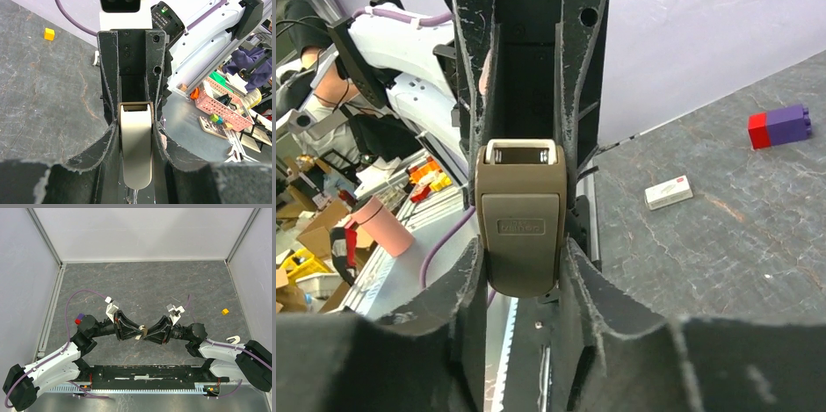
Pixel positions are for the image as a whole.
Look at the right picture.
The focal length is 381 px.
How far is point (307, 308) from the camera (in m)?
2.339
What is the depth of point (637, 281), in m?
0.421
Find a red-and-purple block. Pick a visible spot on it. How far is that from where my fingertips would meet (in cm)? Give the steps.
Where the fingertips would meet: at (525, 245), depth: about 15.0 cm
Red-and-purple block: at (778, 126), depth: about 44.7 cm
Ahead = object depth - fingertip depth = 44.7 - 15.0 = 29.7 cm
Right of the fingertips: about 29.7 cm
Down from the fingertips: about -10.7 cm
Straight-line distance = sqrt(ahead^2 + right^2 + down^2) = sqrt(29.7^2 + 29.7^2 + (-10.7)^2) = 43.3 cm
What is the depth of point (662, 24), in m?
0.639
